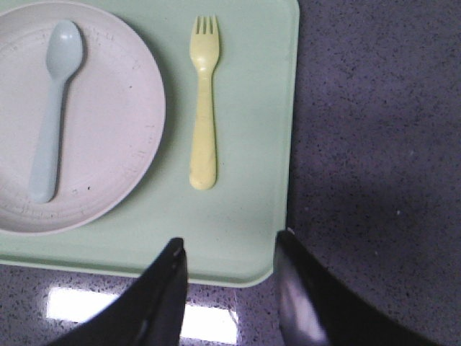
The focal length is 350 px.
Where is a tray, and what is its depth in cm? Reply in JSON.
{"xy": [227, 223], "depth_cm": 28.9}
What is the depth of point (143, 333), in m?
0.064
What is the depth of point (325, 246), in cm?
28.4
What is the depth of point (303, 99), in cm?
30.8
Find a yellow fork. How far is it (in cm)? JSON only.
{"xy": [205, 35], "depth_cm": 31.4}
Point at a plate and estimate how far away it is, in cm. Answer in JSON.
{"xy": [114, 111], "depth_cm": 31.0}
